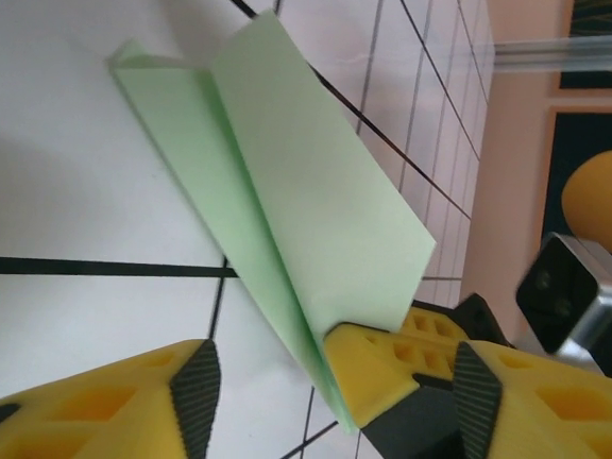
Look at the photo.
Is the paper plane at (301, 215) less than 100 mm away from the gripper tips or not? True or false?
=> true
